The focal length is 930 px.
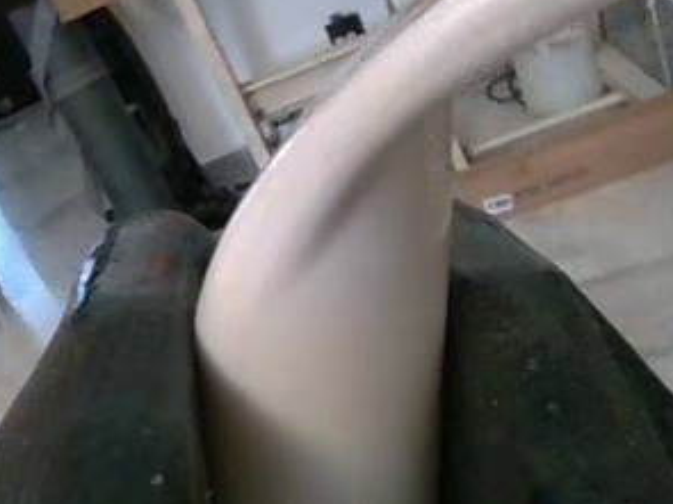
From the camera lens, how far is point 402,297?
0.07m

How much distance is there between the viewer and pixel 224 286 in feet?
0.22

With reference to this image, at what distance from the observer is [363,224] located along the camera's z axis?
62 mm

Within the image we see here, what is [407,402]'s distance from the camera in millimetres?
69

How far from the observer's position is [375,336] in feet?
0.22

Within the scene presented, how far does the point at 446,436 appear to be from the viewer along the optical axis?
72mm

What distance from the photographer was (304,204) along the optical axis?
0.06m

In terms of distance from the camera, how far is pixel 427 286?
67 millimetres

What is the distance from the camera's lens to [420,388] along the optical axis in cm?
7.0
